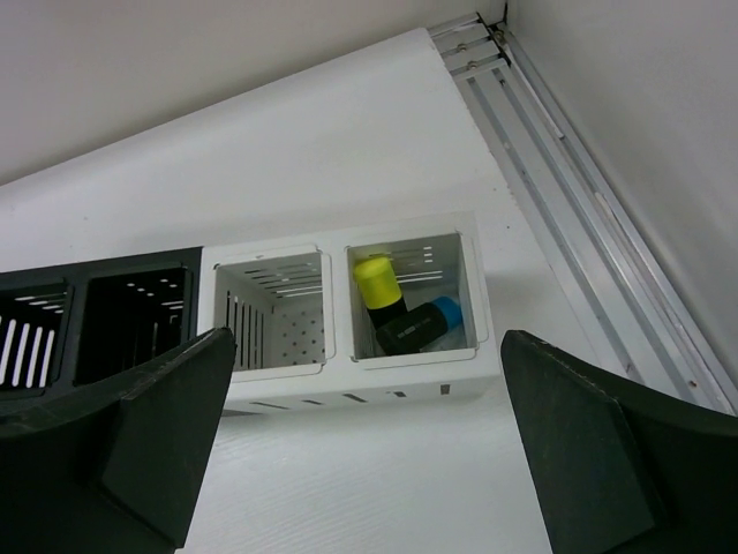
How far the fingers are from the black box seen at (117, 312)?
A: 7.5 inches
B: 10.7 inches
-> B: 10.7 inches
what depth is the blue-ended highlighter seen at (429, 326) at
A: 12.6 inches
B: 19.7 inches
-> A: 12.6 inches
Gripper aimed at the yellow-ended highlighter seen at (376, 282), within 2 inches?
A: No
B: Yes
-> A: No
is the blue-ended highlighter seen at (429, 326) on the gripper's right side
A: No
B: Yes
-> B: Yes
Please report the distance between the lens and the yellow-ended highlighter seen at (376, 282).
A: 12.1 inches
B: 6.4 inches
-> A: 12.1 inches
